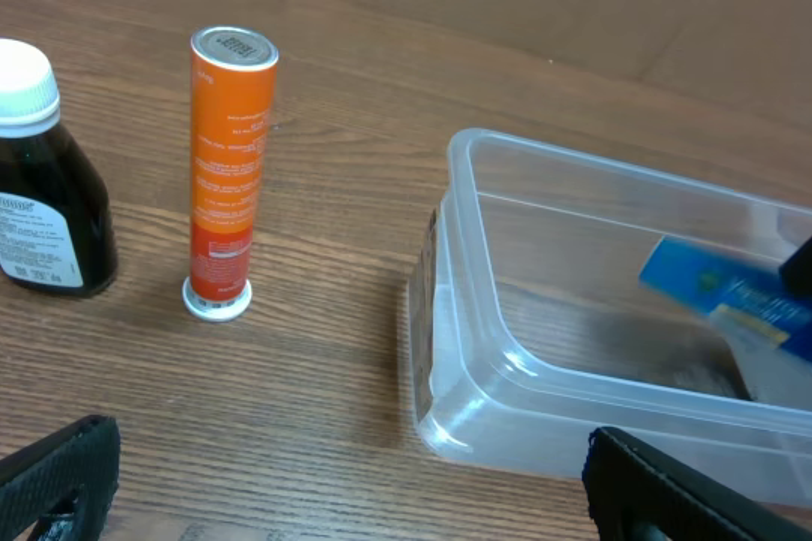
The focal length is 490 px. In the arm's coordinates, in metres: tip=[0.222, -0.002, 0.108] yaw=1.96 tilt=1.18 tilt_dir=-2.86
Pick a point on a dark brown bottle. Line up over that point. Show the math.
Dark brown bottle: pixel (36, 194)
Spot straight below the gripper: below the picture
Gap right in the picture ≈ -0.108 m
Gap up in the picture ≈ 0.105 m
Picture right, in the arm's axes = (cos(yaw), sin(yaw)) = (cos(1.96), sin(1.96)) = (-0.379, 0.925)
Picture up, in the arm's axes = (-sin(yaw), cos(yaw)) = (-0.925, -0.379)
Move = gap right × picture right + gap up × picture up = -0.108 × (-0.379, 0.925) + 0.105 × (-0.925, -0.379) = (-0.056, -0.140) m
Target = tip + move = (0.222, -0.002) + (-0.056, -0.140) = (0.166, -0.142) m
Distance to move = √((-0.056)² + (-0.140)²) = 0.151 m
Lined up already (within 0.02 m)? 0.151 ≥ 0.02, so no
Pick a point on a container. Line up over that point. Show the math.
Container: pixel (531, 263)
Spot straight below the gripper: below the picture
Gap right in the picture ≈ 0.134 m
Gap up in the picture ≈ 0.156 m
Picture right, in the arm's axes = (cos(yaw), sin(yaw)) = (cos(1.96), sin(1.96)) = (-0.379, 0.925)
Picture up, in the arm's axes = (-sin(yaw), cos(yaw)) = (-0.925, -0.379)
Move = gap right × picture right + gap up × picture up = 0.134 × (-0.379, 0.925) + 0.156 × (-0.925, -0.379) = (-0.195, 0.065) m
Target = tip + move = (0.222, -0.002) + (-0.195, 0.065) = (0.027, 0.063) m
Distance to move = √((-0.195)² + 0.065²) = 0.206 m
Lined up already (within 0.02 m)? 0.206 ≥ 0.02, so no
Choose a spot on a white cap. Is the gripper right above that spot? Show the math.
White cap: pixel (3, 83)
Spot straight below the gripper: below the picture
Gap right in the picture ≈ -0.111 m
Gap up in the picture ≈ 0.111 m
Picture right, in the arm's axes = (cos(yaw), sin(yaw)) = (cos(1.96), sin(1.96)) = (-0.379, 0.925)
Picture up, in the arm's axes = (-sin(yaw), cos(yaw)) = (-0.925, -0.379)
Move = gap right × picture right + gap up × picture up = -0.111 × (-0.379, 0.925) + 0.111 × (-0.925, -0.379) = (-0.061, -0.145) m
Target = tip + move = (0.222, -0.002) + (-0.061, -0.145) = (0.161, -0.147) m
Distance to move = √((-0.061)² + (-0.145)²) = 0.157 m
Lined up (within 0.02 m)? 0.157 ≥ 0.02, so no
